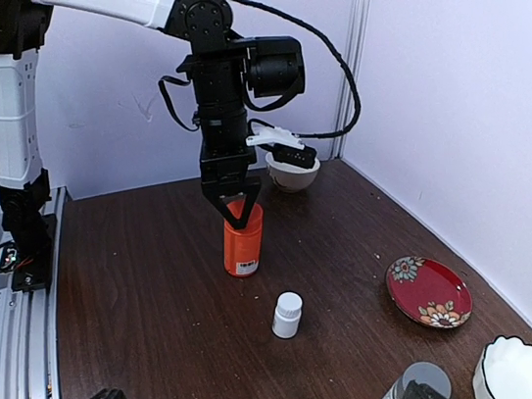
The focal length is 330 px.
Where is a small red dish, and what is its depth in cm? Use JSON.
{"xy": [426, 289], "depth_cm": 49.3}
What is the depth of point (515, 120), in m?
0.437
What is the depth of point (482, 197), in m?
0.538
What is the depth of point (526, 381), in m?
0.337
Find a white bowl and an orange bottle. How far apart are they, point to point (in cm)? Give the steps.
White bowl: at (291, 178), depth ~ 66.2 cm
Orange bottle: at (243, 244), depth ~ 46.4 cm
Difference in the image plane ~ 15.1 cm
Depth difference = 66.2 - 46.4 = 19.8 cm
Distance = sqrt(difference in the image plane**2 + depth difference**2) = sqrt(15.1**2 + 19.8**2) = 24.9 cm
